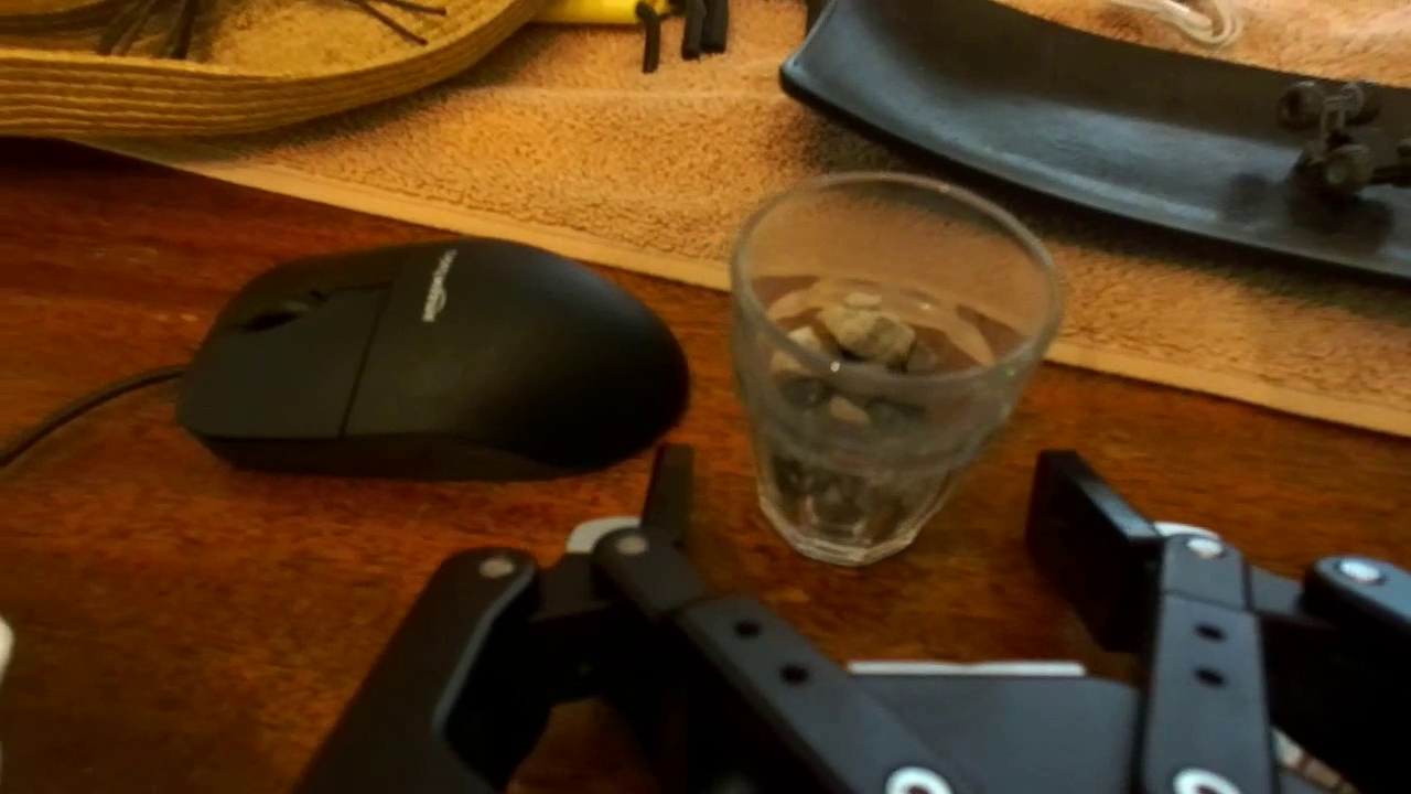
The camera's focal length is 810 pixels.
- Suppose a cable pulls the straw hat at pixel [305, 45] and the black mouse toward the lens at the same speed. Does the straw hat arrive first?
[a] no [b] yes
- [a] no
- If air were blown at the black mouse from the outside inward toward the photo's middle, which way would the black mouse be pushed, right or left?
[a] right [b] left
- [a] right
